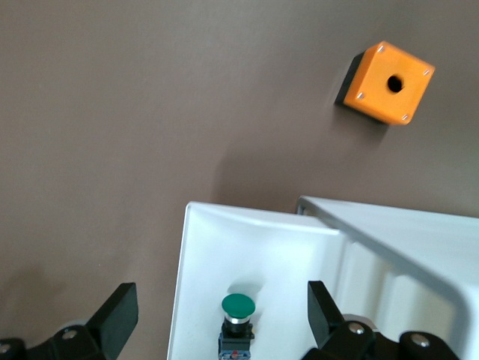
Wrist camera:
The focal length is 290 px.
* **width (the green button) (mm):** 36
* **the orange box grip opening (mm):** 99
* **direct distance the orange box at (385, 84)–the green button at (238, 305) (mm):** 310
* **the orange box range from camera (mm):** 343
